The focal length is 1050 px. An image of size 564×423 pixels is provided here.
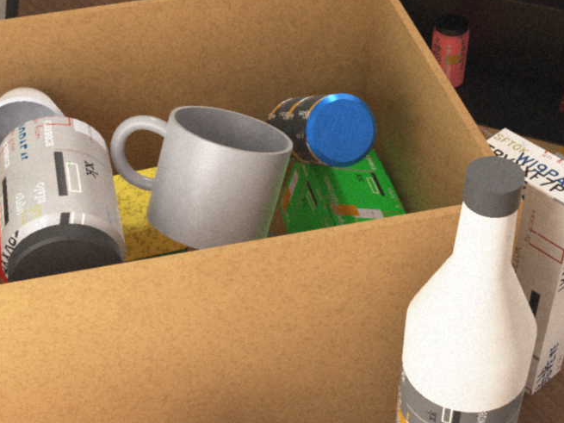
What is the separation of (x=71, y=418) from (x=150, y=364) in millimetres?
68

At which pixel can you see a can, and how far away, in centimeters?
(326, 128), 75.1 centimeters

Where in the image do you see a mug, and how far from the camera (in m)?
(209, 175), 0.699 m

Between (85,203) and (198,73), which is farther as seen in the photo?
(198,73)

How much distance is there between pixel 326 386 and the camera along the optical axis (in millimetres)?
732

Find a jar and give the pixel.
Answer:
(56, 200)

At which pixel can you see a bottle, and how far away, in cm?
(471, 318), 58.8 cm

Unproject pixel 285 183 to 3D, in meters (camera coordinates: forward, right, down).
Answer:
(0.996, 0.003, -0.026)

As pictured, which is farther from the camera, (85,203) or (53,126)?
(53,126)

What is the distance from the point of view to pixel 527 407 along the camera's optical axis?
80.9cm

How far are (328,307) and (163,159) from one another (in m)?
0.155

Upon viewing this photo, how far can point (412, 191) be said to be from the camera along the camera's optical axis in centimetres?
85.8

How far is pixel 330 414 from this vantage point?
0.755 m

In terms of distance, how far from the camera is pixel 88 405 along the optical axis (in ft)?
2.250

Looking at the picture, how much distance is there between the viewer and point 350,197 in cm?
85.6

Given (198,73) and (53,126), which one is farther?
(198,73)

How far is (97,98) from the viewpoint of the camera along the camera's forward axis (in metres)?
0.882

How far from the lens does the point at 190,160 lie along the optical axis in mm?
701

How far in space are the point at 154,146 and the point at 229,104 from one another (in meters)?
0.077

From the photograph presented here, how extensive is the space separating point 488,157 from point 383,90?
1.118 feet

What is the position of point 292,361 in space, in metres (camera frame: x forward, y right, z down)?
(0.705, 0.007, 0.100)
